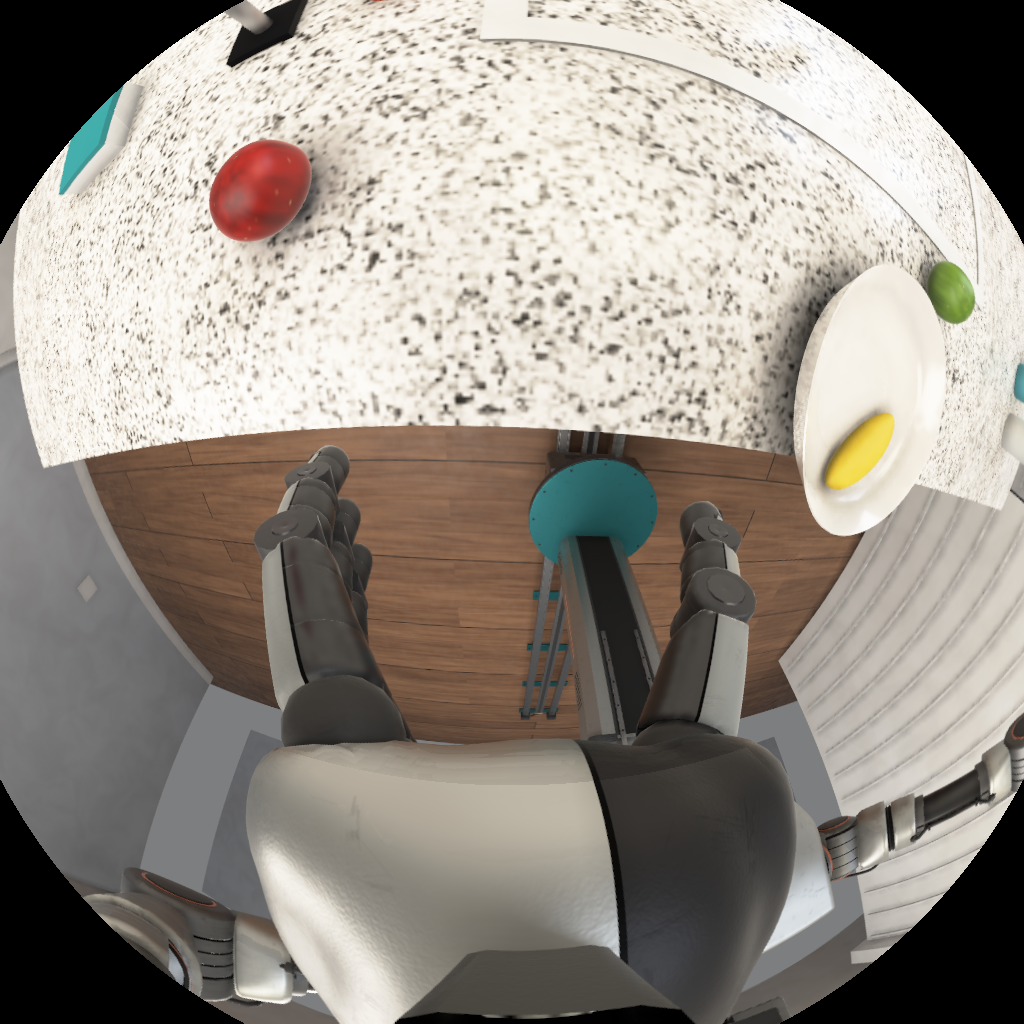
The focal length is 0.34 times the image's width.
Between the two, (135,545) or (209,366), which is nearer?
(209,366)

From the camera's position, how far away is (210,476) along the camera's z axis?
1287 mm

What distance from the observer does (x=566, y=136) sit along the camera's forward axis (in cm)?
12.9

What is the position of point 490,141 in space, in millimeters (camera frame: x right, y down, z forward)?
(-14, -239, 132)

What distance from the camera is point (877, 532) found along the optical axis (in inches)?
50.64

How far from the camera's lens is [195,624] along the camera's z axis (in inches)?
80.43

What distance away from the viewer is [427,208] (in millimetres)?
160

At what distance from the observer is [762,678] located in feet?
7.67

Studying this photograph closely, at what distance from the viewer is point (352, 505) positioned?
0.13m

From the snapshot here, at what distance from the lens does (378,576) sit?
5.235ft

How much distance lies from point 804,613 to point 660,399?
273.5cm

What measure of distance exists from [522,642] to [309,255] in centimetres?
192.7

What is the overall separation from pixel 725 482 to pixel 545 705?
197.5cm

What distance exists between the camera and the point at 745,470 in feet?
4.15

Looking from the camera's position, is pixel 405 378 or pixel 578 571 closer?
pixel 405 378

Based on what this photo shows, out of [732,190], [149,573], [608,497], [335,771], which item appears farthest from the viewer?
[149,573]

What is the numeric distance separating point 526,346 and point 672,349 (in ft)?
0.34

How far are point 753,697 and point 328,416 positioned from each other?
13.041 feet

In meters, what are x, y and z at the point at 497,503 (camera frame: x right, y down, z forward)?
(-0.057, -0.033, 1.368)

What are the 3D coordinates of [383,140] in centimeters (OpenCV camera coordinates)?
(-8.7, -25.1, 12.6)

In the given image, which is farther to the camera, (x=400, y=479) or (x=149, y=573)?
(x=149, y=573)

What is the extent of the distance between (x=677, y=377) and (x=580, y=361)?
74 mm

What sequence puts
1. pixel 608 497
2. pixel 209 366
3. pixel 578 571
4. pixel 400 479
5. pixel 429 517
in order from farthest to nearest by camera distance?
pixel 429 517 → pixel 400 479 → pixel 608 497 → pixel 578 571 → pixel 209 366
